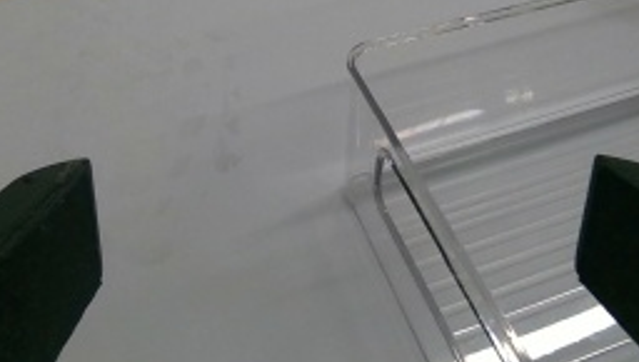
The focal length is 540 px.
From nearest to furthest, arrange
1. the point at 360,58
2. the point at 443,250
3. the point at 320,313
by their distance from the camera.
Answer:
the point at 443,250
the point at 360,58
the point at 320,313

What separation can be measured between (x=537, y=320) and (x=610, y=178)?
0.14 metres

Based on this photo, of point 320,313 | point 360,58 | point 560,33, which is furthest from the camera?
point 560,33

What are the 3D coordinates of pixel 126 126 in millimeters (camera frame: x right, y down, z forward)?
(-99, -28, 269)

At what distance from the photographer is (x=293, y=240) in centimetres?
23.3

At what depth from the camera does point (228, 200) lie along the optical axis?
244 millimetres

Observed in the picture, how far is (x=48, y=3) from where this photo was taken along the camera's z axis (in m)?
0.33

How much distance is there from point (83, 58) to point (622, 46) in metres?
0.30

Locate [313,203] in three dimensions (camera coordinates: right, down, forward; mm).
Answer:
(-3, 10, 243)

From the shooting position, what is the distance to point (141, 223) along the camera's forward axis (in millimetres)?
237

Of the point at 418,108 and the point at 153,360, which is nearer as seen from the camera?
the point at 153,360

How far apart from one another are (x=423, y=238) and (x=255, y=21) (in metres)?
0.17

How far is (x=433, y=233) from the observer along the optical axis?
0.512 feet

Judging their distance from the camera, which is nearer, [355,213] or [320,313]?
[320,313]

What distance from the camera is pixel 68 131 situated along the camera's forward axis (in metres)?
0.27

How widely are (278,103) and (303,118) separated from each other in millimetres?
17

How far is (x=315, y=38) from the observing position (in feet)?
1.01

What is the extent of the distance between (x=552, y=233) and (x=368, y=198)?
0.256ft

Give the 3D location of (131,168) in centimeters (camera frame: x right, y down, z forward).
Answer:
(-9.1, -0.6, 25.4)

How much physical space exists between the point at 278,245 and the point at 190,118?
87 millimetres

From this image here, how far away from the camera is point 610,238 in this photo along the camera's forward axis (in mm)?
93

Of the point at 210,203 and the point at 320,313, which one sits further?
the point at 210,203

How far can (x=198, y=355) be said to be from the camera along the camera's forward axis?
0.20 metres
